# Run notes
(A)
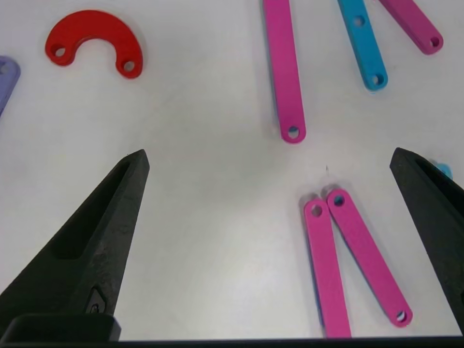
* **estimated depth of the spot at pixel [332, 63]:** 0.255 meters
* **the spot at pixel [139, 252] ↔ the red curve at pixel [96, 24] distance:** 0.176 meters
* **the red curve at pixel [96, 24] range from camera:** 0.239 meters
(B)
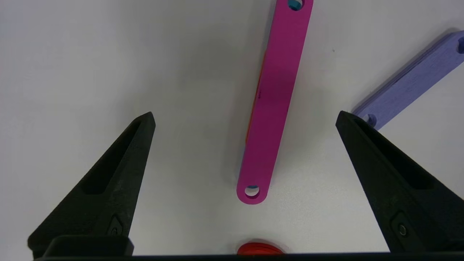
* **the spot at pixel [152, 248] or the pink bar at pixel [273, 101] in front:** The pink bar at pixel [273, 101]
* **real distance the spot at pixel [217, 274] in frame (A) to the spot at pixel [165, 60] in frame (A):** 0.175 meters
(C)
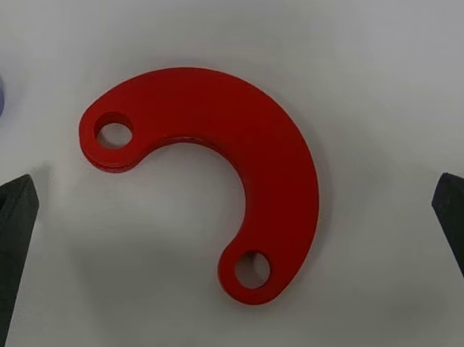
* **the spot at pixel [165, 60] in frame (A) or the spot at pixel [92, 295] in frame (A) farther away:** The spot at pixel [165, 60] in frame (A)
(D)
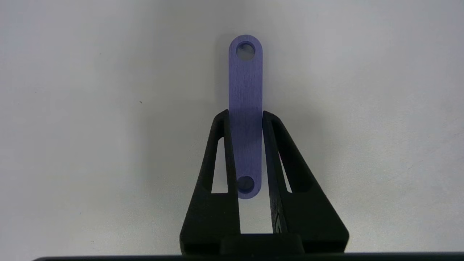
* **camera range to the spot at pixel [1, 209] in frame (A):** 0.241 meters
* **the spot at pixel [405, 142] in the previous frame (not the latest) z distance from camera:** 0.149 meters
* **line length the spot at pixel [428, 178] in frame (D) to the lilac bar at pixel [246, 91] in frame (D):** 0.115 meters
